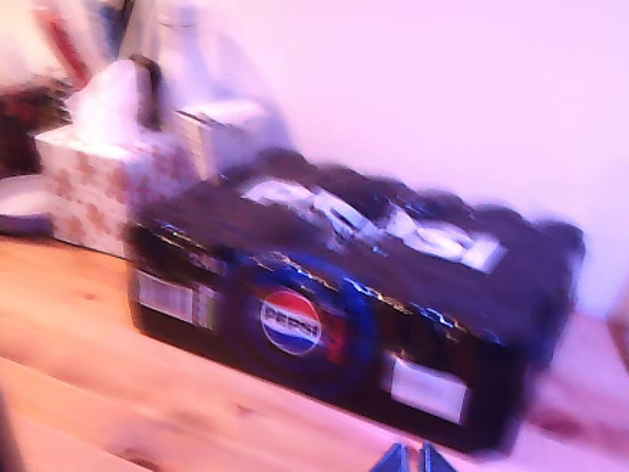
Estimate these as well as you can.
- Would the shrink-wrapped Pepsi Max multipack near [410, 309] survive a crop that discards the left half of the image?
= yes
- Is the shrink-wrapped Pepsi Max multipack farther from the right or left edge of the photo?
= left
